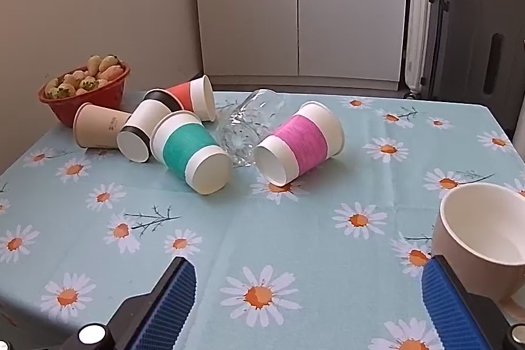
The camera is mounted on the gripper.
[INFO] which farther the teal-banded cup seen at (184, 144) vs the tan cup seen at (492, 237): the teal-banded cup
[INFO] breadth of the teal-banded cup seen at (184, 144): 60 millimetres
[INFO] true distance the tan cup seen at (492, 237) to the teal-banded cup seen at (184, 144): 339 millimetres
